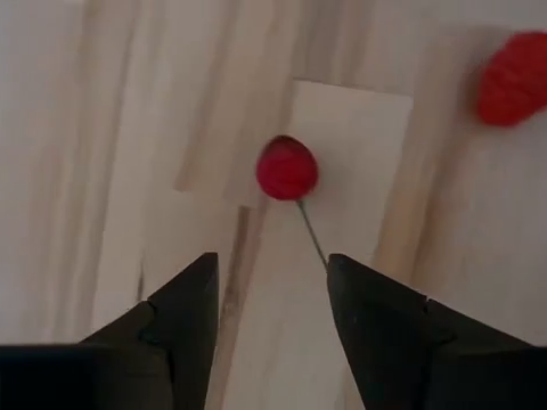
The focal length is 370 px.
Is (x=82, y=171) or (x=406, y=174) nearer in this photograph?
(x=406, y=174)

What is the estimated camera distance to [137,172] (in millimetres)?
155

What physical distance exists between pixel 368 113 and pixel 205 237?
8.0cm

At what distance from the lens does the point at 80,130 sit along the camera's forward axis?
6.19 inches

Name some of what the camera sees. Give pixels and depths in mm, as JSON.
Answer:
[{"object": "red cherry", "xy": [286, 169], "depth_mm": 127}]

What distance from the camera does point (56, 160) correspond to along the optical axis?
16.1cm

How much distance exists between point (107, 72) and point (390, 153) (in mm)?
121

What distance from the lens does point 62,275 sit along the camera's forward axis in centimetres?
16.5

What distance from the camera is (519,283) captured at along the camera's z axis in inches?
5.30

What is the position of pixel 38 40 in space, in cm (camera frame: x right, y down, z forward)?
(-10.6, -7.5, 15.7)

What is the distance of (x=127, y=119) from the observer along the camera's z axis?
15.3cm

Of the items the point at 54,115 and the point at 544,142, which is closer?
the point at 544,142

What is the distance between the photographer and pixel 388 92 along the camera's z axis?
0.447 feet

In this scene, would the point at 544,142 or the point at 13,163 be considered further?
the point at 13,163

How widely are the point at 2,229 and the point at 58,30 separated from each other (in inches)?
3.87

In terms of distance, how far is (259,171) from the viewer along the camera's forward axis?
0.132 m

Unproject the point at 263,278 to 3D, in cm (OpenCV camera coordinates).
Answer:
(-0.4, 3.0, 14.9)

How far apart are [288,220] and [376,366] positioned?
0.074 metres
